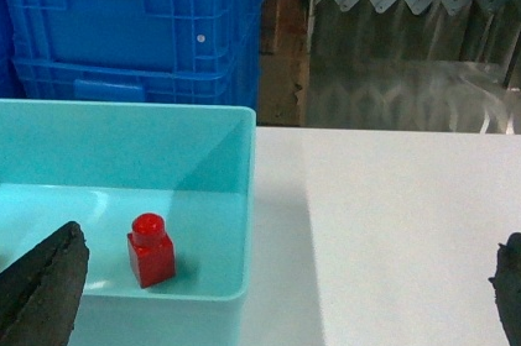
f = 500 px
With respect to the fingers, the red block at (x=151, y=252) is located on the left.
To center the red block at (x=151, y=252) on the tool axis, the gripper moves 3 inches left and 8 inches down.
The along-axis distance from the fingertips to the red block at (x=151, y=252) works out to 8 inches.
